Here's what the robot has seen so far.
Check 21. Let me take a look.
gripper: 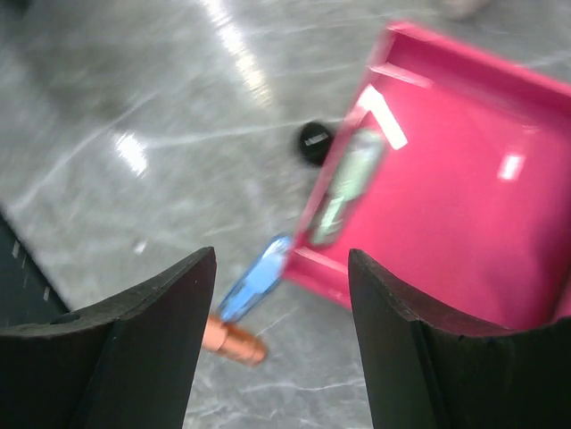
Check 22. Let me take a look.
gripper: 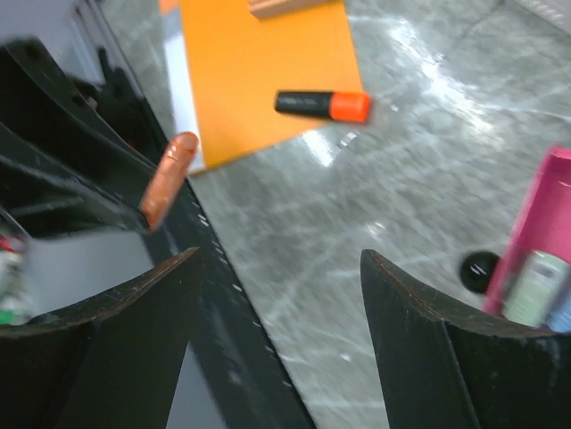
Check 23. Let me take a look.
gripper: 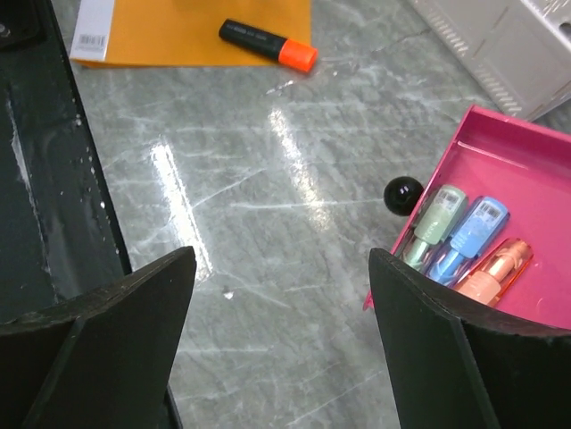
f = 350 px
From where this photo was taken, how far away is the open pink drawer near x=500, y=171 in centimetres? 27.1
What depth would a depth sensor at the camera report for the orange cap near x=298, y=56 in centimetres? 35.1
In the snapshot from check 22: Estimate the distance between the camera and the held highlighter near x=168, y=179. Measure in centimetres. 17.6
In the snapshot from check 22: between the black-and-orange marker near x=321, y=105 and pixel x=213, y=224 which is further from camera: pixel x=213, y=224
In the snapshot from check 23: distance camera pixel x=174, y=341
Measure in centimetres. 12.4
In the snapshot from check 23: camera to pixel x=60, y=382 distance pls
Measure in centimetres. 6.5
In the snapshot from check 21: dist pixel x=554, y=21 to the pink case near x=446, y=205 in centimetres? 20.9
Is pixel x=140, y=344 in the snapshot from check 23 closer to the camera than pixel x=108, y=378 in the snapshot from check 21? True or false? False.
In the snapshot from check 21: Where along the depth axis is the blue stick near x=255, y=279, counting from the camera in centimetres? 28.0
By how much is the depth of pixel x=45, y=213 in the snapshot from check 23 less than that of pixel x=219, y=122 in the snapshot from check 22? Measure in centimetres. 10.8
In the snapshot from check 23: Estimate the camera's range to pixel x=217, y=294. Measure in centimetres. 30.9
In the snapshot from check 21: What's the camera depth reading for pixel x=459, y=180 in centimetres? 23.6
